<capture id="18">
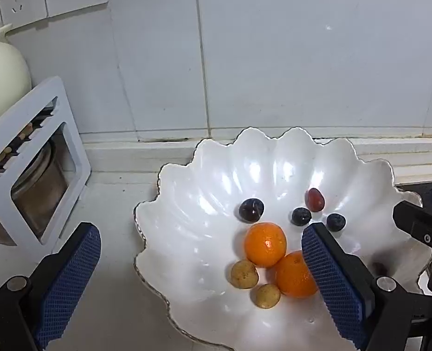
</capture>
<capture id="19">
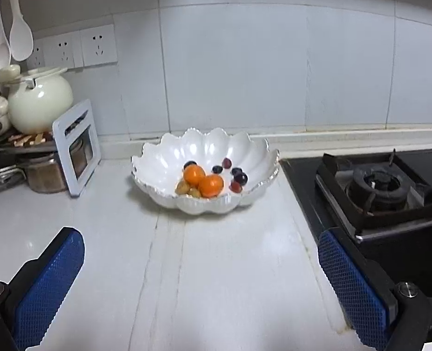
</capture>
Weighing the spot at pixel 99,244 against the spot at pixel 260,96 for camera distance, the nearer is the spot at pixel 99,244.
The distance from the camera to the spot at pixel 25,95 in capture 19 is 46.1 centimetres.
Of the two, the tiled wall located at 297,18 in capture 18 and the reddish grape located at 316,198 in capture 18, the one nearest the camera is the tiled wall.
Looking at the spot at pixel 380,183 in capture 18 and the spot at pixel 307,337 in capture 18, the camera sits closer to the spot at pixel 307,337 in capture 18.
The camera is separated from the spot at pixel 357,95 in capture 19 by 65.0 centimetres.
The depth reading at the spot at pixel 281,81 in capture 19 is 63.1 centimetres.
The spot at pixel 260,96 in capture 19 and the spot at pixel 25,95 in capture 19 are 52.5 centimetres apart.
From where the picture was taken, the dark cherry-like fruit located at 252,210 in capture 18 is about 31.2 centimetres away.
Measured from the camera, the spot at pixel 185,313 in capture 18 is 19.6 centimetres away.
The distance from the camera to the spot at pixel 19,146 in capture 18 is 25.3 centimetres.
